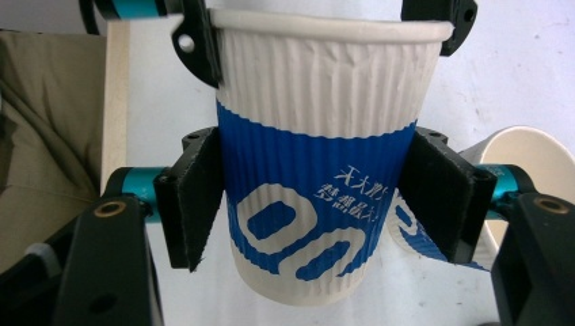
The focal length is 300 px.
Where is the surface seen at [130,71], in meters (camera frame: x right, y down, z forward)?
(-0.107, -0.062, 0.200)

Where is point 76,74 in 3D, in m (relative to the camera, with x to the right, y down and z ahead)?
(-0.195, -0.082, 0.270)

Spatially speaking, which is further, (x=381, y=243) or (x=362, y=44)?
(x=381, y=243)

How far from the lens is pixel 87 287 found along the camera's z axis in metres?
0.05

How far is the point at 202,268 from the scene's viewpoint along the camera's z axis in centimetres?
17.9

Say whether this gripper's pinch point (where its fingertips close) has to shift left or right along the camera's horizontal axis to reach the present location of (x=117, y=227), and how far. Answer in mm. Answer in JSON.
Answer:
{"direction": "left", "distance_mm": 43}

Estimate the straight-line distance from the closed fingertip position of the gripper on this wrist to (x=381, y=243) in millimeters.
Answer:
129

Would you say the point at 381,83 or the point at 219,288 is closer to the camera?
the point at 381,83

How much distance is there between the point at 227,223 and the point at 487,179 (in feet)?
0.50

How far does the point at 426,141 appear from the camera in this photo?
0.09 metres

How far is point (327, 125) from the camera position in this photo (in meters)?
0.07

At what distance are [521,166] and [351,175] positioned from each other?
153 mm

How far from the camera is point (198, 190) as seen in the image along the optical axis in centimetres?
8.1

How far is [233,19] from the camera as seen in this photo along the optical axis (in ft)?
0.21

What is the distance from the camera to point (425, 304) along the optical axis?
21.0 centimetres

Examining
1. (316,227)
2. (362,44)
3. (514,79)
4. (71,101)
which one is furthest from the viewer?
(514,79)

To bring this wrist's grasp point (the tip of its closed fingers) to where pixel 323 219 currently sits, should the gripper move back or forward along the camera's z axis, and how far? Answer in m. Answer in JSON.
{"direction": "back", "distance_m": 0.030}

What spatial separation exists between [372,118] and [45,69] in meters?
0.32

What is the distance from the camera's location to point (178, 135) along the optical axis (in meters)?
0.20

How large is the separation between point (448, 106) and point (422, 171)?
211 millimetres

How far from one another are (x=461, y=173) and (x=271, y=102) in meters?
0.05

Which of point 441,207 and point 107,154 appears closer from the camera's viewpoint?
point 441,207

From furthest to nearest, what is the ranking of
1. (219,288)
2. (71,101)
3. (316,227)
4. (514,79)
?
(514,79)
(71,101)
(219,288)
(316,227)

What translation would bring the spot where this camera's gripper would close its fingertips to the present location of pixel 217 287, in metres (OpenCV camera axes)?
(-0.051, 0.069, 0.066)

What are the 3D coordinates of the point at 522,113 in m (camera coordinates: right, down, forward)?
(0.234, -0.049, 0.290)

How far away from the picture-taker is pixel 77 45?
11.08 inches

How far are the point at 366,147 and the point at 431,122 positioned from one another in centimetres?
21.3
